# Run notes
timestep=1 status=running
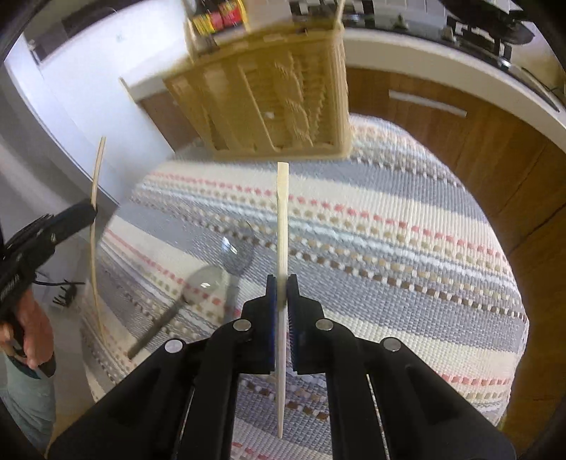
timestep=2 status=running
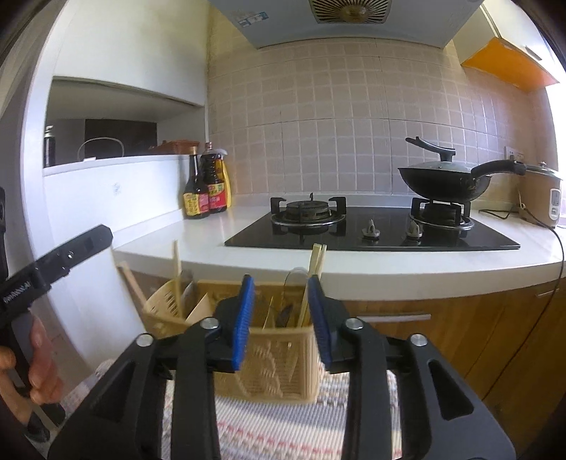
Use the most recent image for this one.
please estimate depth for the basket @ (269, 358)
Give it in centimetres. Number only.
17.6
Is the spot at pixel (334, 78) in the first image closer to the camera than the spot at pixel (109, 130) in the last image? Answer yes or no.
Yes.
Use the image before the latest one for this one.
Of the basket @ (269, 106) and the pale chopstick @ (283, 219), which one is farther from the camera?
basket
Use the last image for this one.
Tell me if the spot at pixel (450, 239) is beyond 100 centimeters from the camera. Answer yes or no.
No.
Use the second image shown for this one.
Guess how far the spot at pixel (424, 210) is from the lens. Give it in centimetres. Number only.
54.9
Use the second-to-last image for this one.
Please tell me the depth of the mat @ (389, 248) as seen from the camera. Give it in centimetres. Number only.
17.8
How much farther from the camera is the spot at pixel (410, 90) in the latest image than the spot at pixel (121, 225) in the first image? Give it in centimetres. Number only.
36.7
